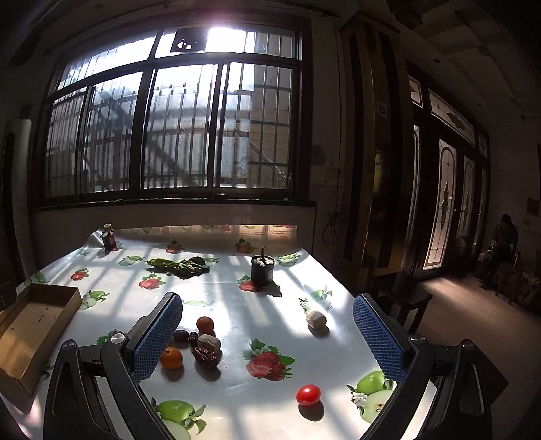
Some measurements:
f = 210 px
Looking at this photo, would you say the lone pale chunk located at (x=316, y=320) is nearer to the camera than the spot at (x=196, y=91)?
Yes

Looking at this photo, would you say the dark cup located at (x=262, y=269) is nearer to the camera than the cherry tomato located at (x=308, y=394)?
No

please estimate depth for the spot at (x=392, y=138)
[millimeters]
About 1110 mm.

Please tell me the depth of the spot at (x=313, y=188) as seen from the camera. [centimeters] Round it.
I'd estimate 149 cm.

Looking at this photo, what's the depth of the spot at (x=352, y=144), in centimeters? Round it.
It's roughly 135 cm from the lens.

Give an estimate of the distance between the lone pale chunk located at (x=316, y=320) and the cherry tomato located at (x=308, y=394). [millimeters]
Just about 164 mm.

